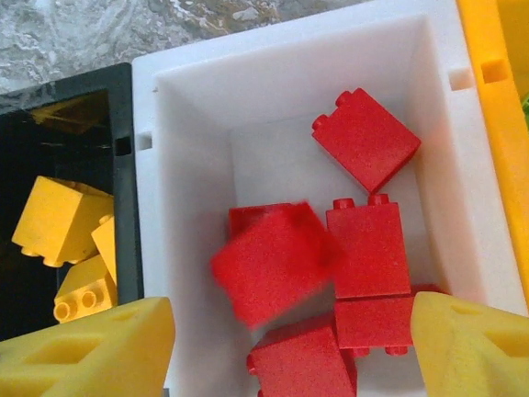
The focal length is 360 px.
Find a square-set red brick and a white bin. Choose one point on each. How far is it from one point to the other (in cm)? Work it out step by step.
Square-set red brick: pixel (364, 137), depth ≈ 16.1 cm
White bin: pixel (227, 107), depth ≈ 17.1 cm
Offset in the image plane ≈ 6.5 cm
Depth offset = 17.1 - 16.1 = 1.0 cm
Distance = √(offset in the image plane² + depth offset²) = √(6.5² + 1.0²) = 6.6 cm
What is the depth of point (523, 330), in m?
0.070
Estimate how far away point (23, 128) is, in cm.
16.6
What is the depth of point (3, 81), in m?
0.255
